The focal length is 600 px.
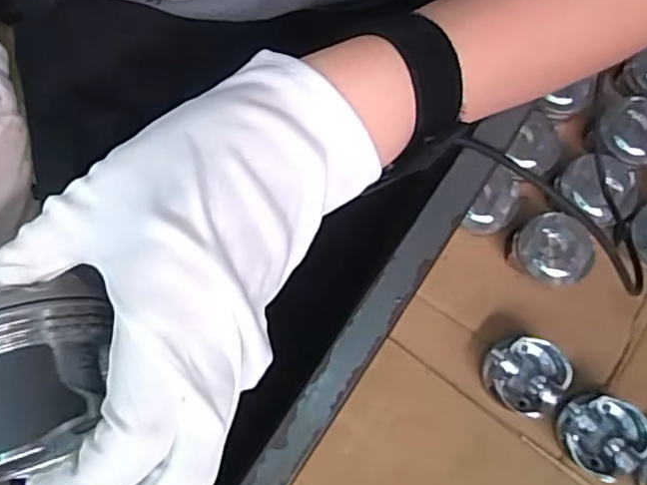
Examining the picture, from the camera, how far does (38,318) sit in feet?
0.694

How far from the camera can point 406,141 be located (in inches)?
9.17

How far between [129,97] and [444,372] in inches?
21.34

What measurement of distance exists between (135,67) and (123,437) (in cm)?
25.5

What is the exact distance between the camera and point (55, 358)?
0.196 m

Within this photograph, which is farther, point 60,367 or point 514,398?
point 514,398

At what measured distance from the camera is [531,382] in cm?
74.0

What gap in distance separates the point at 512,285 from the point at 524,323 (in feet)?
0.150

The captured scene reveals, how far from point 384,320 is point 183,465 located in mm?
145

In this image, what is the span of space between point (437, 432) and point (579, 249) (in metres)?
0.269

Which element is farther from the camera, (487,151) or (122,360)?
(487,151)

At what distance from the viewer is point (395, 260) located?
0.313 metres

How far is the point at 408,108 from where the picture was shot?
0.732ft

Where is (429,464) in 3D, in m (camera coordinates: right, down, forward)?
(0.118, 0.255, 0.760)

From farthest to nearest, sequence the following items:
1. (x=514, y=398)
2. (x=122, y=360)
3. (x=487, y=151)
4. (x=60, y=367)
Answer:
1. (x=514, y=398)
2. (x=487, y=151)
3. (x=60, y=367)
4. (x=122, y=360)

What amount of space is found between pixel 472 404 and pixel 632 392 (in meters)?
0.185

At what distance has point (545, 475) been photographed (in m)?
0.736

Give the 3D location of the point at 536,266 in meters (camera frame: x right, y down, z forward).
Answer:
(0.244, 0.023, 0.750)

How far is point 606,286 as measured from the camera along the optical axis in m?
0.791

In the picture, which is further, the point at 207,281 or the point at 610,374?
the point at 610,374

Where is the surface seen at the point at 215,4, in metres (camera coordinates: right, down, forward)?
(-0.054, -0.119, 0.284)

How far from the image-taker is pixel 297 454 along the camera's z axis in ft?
0.976

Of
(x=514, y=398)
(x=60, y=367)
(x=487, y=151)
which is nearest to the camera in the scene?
(x=60, y=367)
